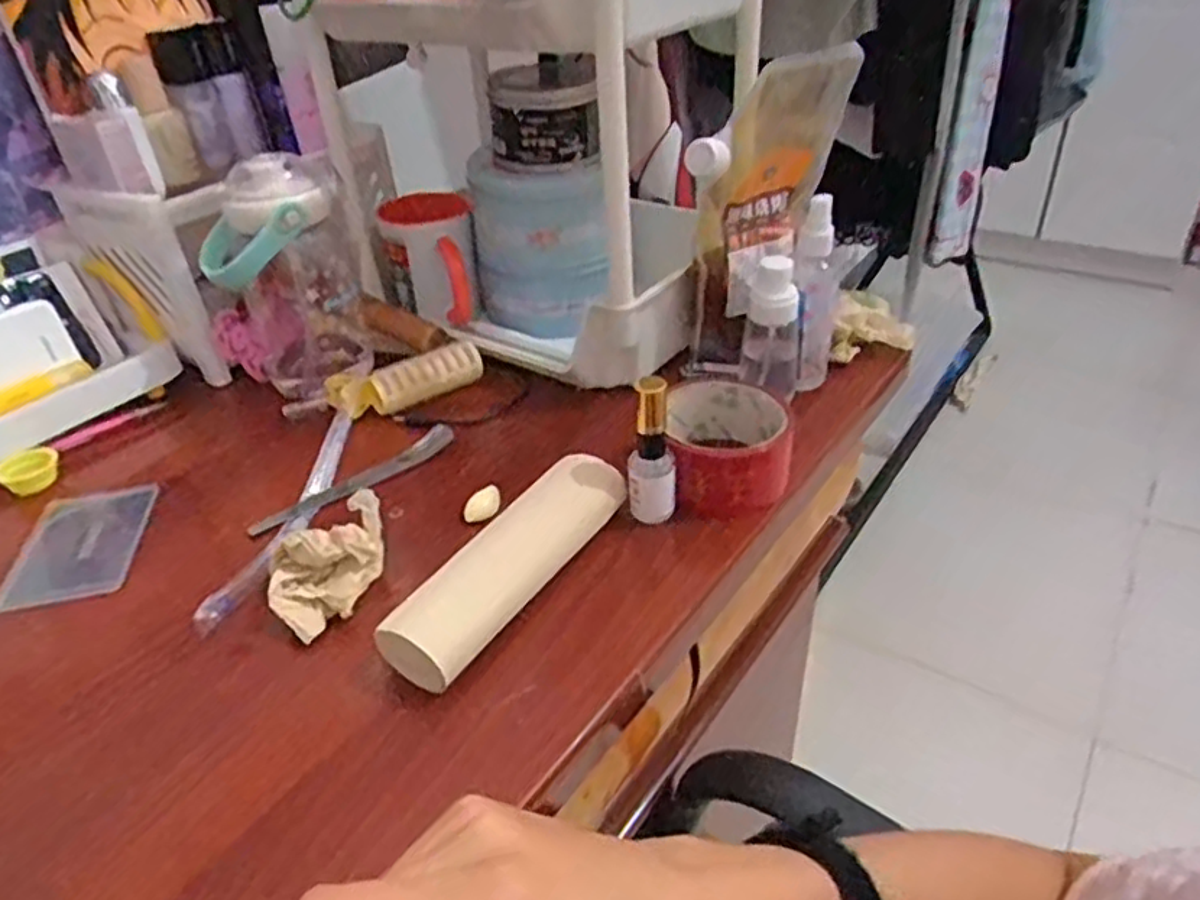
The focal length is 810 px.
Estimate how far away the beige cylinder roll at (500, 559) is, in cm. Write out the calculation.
Edge pixels: (397, 672), (607, 462)
Actual size ≈ 16.2 cm
Size in the image = √((607 - 397)² + (672 - 462)²) = 297 px
Distance = focal length × actual size / size in the image = 810 × 16.2 / 297 = 44.2 cm
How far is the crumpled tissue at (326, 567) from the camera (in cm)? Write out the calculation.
Edge pixels: (268, 608), (382, 529)
Actual size ≈ 7.8 cm
Size in the image = √((382 - 268)² + (608 - 529)²) = 139 px
Distance = focal length × actual size / size in the image = 810 × 7.8 / 139 = 45.5 cm
